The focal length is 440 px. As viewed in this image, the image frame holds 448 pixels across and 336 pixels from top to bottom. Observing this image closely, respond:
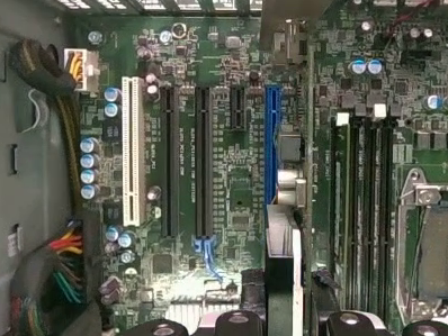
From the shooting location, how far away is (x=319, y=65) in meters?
0.259

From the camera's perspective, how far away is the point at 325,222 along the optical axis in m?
0.267

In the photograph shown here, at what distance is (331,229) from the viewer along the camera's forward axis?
10.50 inches

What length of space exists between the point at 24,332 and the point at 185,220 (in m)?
0.100

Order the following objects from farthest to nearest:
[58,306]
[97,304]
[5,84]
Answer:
[97,304], [58,306], [5,84]

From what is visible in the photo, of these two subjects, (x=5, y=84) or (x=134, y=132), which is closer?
(x=5, y=84)

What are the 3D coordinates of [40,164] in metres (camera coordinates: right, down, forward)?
(-0.096, -0.002, 0.242)

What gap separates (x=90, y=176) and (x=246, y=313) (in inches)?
6.90

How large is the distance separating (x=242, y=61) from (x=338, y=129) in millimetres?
70

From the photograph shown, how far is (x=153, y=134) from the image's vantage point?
268 millimetres

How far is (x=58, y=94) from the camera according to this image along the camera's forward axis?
221 mm

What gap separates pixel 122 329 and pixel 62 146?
0.117m

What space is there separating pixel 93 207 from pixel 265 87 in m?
0.125

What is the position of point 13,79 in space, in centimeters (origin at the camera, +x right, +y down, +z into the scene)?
(-9.9, -4.2, 21.6)

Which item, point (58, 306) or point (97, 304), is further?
point (97, 304)

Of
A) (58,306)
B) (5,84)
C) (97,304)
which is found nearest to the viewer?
(5,84)

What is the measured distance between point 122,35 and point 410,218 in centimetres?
20.5

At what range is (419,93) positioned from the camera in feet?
0.841

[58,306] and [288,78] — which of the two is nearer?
[58,306]

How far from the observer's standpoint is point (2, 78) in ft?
0.676

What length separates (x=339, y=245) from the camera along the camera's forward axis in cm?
26.7

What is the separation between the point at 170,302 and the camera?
0.911 ft

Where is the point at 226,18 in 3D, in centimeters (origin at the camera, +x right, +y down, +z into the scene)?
(0.2, -8.9, 26.2)
